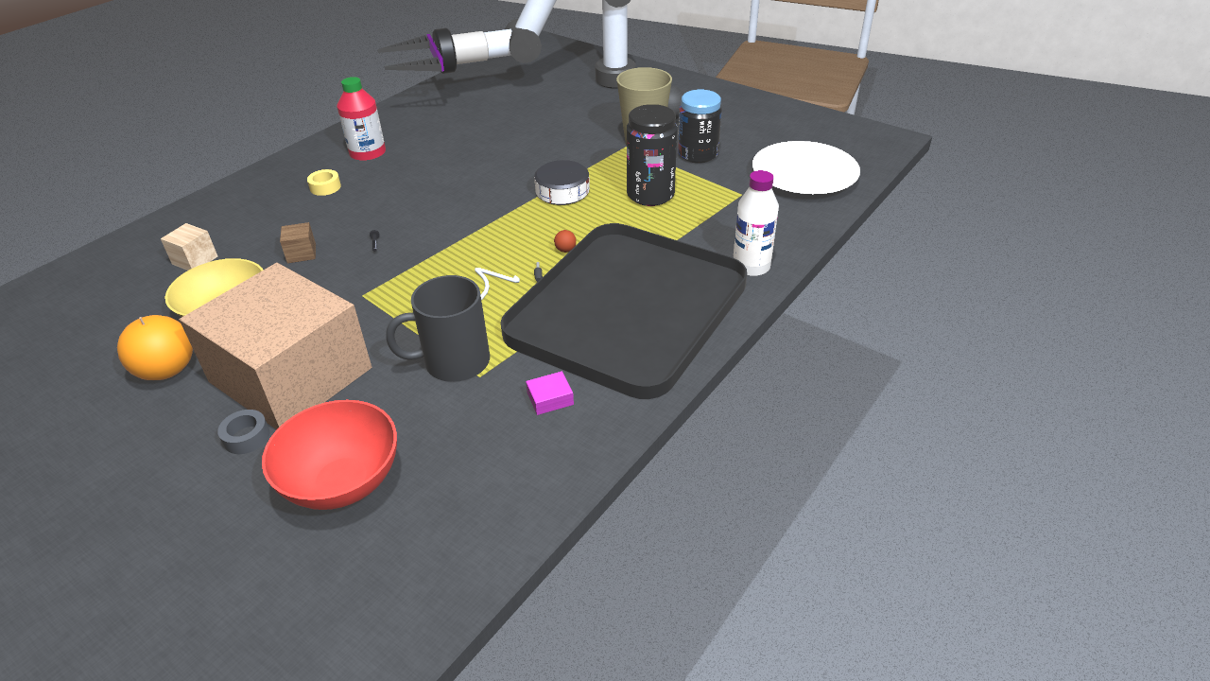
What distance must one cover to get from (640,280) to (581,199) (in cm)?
22.4

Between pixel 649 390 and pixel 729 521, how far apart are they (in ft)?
3.505

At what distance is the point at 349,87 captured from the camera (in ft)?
4.308

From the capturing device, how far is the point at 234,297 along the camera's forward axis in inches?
37.12

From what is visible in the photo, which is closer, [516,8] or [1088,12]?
[1088,12]

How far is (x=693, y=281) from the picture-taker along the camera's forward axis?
110.5cm

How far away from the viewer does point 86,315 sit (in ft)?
3.556

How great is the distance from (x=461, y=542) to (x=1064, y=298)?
231.5cm

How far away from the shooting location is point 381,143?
4.544 ft

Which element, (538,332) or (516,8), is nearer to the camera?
(538,332)

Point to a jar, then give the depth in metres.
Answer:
(700, 126), 1.300 metres

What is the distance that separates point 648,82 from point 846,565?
1128 mm

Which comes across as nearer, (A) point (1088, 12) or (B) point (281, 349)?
(B) point (281, 349)

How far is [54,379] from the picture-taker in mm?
992

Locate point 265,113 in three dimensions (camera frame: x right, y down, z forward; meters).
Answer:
(-1.482, -0.992, 3.571)

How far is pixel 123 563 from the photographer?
79.4 cm

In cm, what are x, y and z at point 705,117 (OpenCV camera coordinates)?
(15.9, -35.1, 129.2)

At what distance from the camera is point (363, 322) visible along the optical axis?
3.481 ft
